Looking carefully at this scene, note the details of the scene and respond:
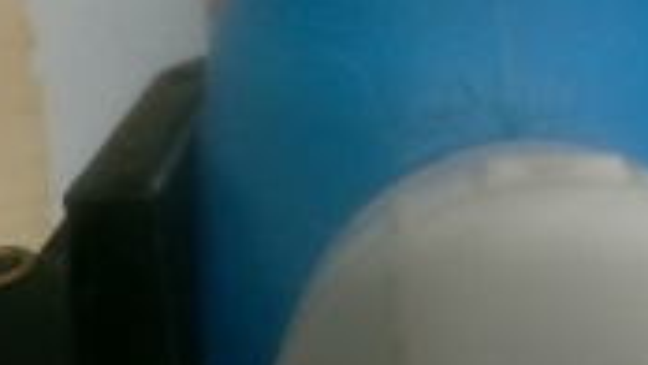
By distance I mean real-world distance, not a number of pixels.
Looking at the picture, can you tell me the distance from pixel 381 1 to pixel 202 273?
0.107 feet

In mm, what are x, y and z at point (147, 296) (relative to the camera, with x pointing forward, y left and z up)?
(78, 16, -10)

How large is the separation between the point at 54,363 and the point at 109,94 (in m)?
0.286

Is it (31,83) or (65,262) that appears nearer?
(65,262)

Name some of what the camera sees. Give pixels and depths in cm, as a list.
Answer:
- bottle [471,68]: 7.0 cm

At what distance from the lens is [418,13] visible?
73 millimetres

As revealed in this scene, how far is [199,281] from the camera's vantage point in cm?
8.4

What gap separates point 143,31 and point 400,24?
274 millimetres

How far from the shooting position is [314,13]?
0.255 ft

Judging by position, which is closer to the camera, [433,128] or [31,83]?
[433,128]

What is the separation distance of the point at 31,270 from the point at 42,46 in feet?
0.946

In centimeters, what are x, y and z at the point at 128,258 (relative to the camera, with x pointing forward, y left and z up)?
(7.7, 1.8, -0.7)

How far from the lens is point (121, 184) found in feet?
0.254

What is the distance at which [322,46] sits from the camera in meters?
0.076

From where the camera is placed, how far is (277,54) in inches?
3.11

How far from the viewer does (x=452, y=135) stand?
6.8 cm

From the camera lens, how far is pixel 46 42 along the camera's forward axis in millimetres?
340
